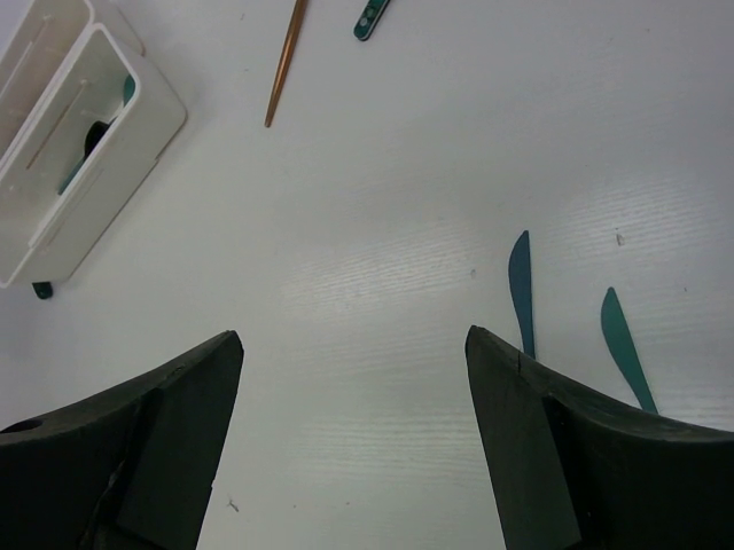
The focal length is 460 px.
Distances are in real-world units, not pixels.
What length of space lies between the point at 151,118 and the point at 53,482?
400mm

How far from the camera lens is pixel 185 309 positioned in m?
0.421

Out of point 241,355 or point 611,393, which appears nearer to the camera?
point 241,355

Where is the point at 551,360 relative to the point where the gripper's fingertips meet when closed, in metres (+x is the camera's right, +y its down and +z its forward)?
(0.120, 0.033, 0.136)

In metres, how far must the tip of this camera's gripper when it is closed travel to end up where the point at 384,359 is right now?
0.190

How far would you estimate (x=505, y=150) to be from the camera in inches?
11.85

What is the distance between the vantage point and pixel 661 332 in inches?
10.25

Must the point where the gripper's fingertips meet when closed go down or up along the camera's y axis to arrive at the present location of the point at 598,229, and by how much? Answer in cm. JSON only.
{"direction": "up", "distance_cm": 4.9}

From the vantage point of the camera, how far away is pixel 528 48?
0.972 feet

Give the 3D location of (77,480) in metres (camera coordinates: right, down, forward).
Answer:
(-0.043, 0.030, 0.066)

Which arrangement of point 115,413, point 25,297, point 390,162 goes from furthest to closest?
point 25,297 > point 390,162 > point 115,413

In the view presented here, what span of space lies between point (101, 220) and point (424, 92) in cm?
34.5

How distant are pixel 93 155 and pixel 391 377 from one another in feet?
1.039

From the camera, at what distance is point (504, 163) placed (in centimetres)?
30.1

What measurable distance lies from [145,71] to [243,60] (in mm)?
83

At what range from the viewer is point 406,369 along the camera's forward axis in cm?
32.7

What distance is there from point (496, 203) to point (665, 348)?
13.3cm

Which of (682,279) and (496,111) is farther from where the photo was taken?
(496,111)

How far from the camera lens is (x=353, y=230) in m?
0.348

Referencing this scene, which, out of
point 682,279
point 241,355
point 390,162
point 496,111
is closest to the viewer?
point 241,355

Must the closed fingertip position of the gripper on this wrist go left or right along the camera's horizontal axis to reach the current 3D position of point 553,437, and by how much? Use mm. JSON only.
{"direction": "right", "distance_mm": 38}

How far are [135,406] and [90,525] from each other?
21 mm

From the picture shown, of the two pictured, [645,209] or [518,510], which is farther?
[645,209]

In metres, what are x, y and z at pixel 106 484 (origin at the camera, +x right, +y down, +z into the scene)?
(-0.043, 0.033, 0.073)

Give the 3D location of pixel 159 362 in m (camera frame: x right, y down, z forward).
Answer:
(-0.202, 0.081, 0.435)

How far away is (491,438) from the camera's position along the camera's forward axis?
0.121m

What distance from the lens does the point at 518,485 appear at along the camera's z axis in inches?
3.87
